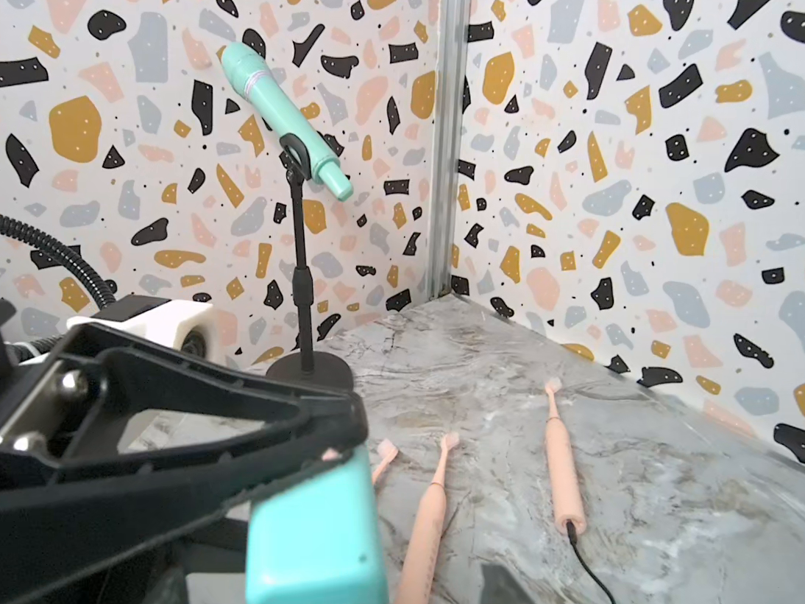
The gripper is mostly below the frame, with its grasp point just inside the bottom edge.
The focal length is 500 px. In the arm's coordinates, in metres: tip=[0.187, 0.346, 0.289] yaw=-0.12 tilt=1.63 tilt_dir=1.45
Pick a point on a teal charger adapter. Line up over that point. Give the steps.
Teal charger adapter: at (313, 562)
Where the gripper would land: (340, 594)
Error right in the picture ≈ -0.004 m
Error up in the picture ≈ -0.005 m (measured parallel to the ground, though from here the point appears above the landing spot)
Picture right, in the arm's axes = (cos(yaw), sin(yaw)) = (cos(-0.12), sin(-0.12)) = (0.993, -0.120)
Picture up, in the arm's axes = (-sin(yaw), cos(yaw)) = (0.120, 0.993)
Move = error right * picture right + error up * picture up = -0.004 * (0.993, -0.120) + (-0.005) * (0.120, 0.993) = (-0.005, -0.004) m
Goal = tip + move = (0.187, 0.346) + (-0.005, -0.004) = (0.182, 0.342) m
Distance to move = sqrt((-0.005)^2 + (-0.004)^2) = 0.006 m
Lined up before the move (within 0.02 m)? 0.006 < 0.02, so yes
